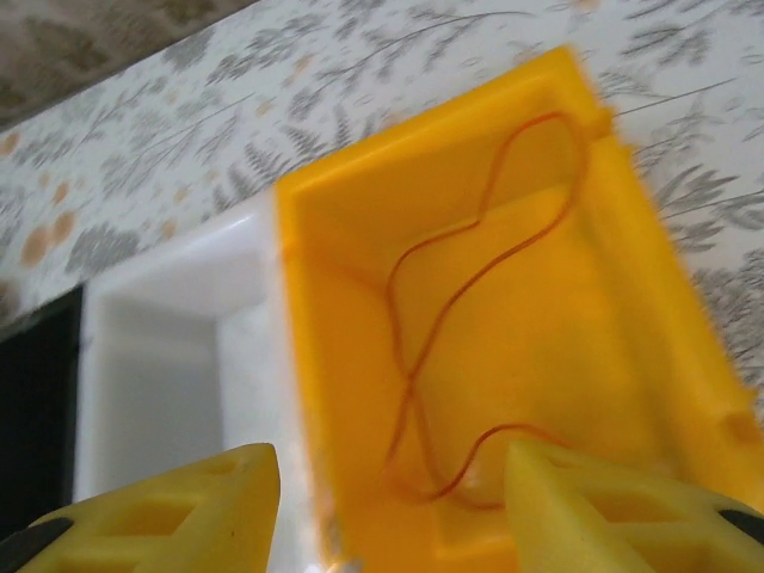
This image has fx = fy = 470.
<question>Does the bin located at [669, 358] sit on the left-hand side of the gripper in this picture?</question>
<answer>no</answer>
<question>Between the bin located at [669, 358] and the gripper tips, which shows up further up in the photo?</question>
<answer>the bin located at [669, 358]</answer>
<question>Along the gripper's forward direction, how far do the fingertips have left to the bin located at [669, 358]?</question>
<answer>1.3 inches</answer>
